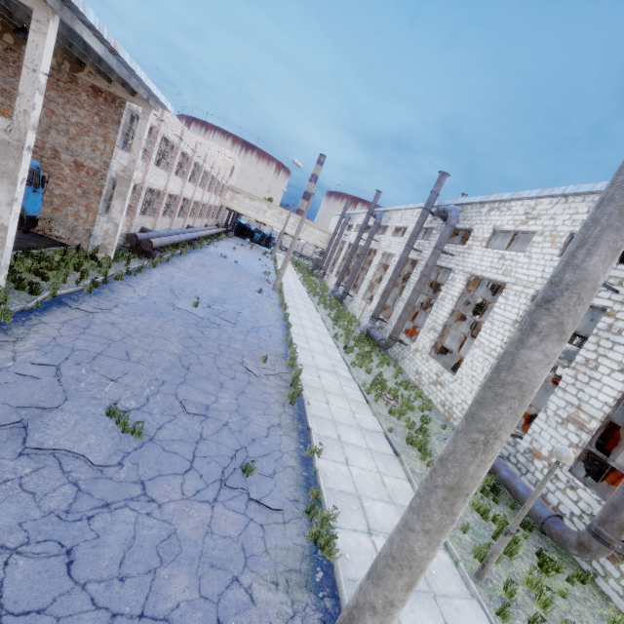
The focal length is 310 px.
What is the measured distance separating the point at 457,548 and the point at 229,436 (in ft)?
19.7

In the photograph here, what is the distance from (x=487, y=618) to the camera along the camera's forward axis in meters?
5.85

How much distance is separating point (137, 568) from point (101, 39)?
13.0 meters

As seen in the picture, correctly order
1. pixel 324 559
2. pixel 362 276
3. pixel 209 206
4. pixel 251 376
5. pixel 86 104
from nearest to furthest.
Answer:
1. pixel 324 559
2. pixel 251 376
3. pixel 86 104
4. pixel 362 276
5. pixel 209 206

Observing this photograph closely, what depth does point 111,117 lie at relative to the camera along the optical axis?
14945 millimetres

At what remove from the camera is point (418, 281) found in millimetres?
19547

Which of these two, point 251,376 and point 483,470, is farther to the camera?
point 251,376

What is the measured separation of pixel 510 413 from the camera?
2.71 m

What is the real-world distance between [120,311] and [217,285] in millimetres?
9439

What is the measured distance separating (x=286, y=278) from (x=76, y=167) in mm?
22761

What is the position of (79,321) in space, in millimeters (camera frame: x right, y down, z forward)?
(-7325, 292, 9828)

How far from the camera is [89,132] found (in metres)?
15.0

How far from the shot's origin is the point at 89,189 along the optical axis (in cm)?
1565

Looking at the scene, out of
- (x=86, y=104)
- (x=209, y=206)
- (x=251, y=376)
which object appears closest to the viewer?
(x=251, y=376)

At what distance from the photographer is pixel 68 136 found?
14.9m

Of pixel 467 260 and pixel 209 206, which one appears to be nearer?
pixel 467 260

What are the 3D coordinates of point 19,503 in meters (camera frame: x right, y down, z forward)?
(-4.30, 2.82, 4.59)

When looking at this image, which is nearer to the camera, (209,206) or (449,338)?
(449,338)

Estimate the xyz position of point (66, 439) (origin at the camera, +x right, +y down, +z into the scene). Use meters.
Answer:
(-4.54, 2.36, 5.78)

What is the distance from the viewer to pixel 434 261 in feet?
62.8

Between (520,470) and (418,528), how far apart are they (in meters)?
10.8

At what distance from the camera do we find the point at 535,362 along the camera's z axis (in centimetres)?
261

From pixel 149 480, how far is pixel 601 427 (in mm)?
12267
